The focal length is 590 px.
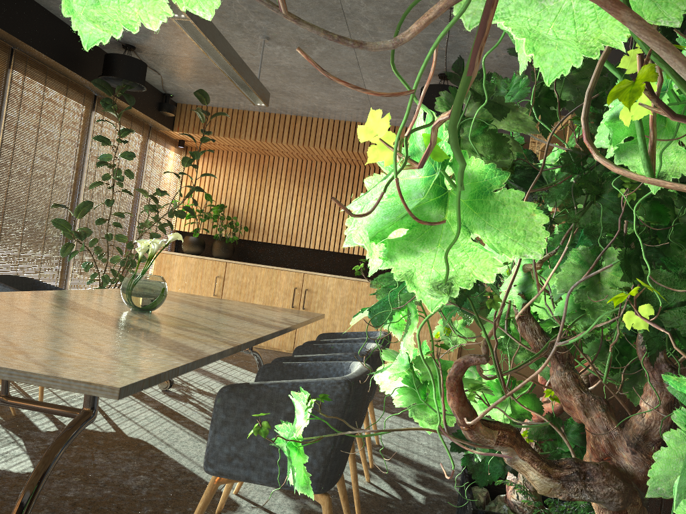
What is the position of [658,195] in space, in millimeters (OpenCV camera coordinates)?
(493, -97, 927)

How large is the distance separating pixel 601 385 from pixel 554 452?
119 centimetres

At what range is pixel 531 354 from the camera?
101cm

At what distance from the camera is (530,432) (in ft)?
3.83

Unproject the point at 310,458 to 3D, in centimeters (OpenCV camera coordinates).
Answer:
(-14, 85, 252)

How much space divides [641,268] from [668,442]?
269 millimetres

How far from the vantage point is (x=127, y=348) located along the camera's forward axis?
2.51 metres

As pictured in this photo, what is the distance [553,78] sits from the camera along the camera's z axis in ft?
0.81

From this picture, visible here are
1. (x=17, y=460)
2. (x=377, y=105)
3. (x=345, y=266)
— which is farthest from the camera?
(x=345, y=266)

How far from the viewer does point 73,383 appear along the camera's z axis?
185 cm

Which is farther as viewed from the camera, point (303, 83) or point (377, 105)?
point (377, 105)

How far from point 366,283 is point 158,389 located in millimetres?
3963

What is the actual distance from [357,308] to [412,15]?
4.96 m

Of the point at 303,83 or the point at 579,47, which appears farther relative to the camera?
the point at 303,83

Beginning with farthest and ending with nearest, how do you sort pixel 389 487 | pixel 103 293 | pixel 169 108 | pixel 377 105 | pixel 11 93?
1. pixel 169 108
2. pixel 377 105
3. pixel 11 93
4. pixel 103 293
5. pixel 389 487

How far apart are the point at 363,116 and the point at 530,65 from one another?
7433 millimetres

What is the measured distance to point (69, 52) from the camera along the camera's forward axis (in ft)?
20.4

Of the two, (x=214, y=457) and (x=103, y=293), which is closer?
(x=214, y=457)

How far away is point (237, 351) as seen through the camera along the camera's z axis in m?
3.01

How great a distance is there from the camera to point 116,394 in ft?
6.00

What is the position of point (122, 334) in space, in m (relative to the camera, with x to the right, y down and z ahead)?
(-1.05, 0.37, 2.84)

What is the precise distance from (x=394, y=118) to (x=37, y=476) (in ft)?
21.8

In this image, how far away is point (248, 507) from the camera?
3.30 meters
